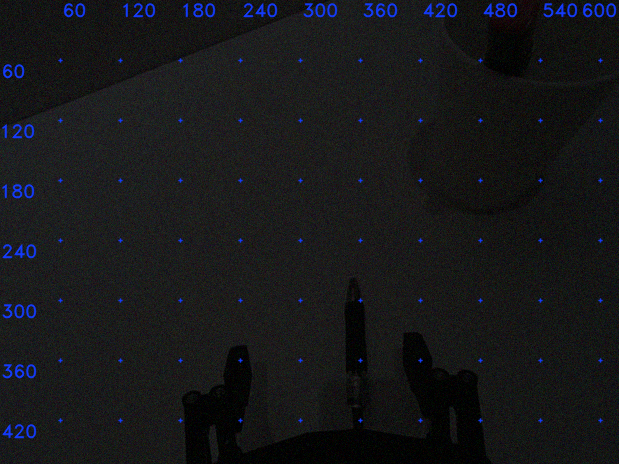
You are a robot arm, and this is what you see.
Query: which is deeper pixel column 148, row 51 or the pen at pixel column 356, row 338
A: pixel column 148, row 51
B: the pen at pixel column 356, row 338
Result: A
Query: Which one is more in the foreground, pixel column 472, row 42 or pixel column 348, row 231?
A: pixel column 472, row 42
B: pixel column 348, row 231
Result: A
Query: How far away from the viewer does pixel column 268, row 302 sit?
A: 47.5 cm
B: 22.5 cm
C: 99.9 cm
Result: B
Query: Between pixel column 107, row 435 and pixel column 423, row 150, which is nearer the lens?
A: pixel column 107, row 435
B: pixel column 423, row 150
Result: A
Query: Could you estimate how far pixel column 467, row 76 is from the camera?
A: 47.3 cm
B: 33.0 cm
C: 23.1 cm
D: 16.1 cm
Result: D
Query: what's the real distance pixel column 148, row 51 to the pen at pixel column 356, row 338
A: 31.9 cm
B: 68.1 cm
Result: A
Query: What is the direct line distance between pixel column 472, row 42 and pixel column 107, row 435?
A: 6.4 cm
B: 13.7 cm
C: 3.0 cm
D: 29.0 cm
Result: D
